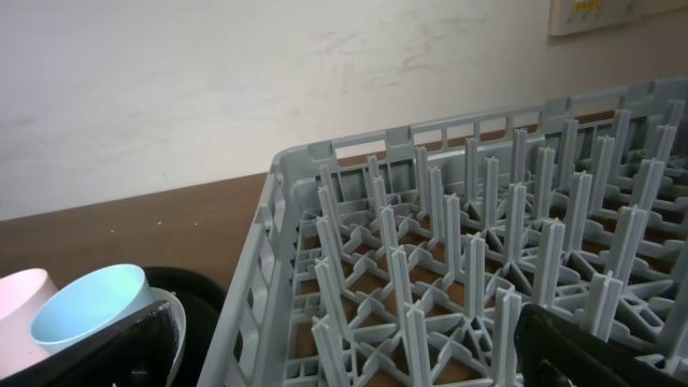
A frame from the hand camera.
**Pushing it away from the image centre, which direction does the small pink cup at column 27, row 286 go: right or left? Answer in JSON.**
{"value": "left"}

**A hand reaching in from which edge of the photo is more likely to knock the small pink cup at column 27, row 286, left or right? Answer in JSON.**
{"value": "left"}

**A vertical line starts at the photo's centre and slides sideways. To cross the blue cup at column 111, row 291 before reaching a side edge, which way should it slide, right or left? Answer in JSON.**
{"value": "left"}

